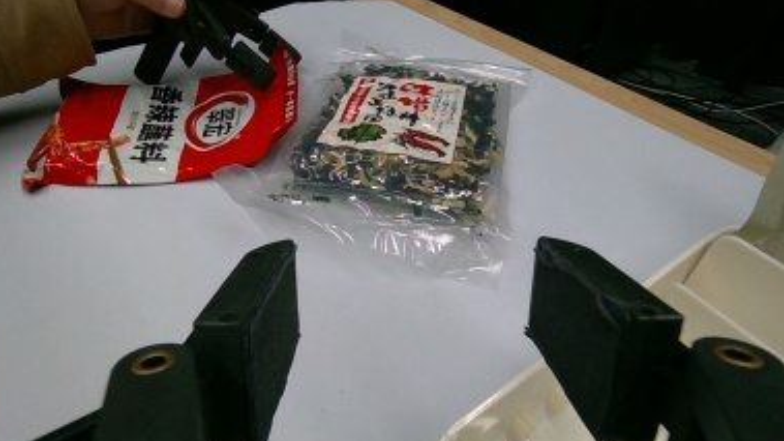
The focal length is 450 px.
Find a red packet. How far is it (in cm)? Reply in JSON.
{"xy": [154, 133], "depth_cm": 37.6}
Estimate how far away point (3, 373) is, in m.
0.237
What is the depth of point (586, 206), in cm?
31.9
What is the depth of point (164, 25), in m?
0.385
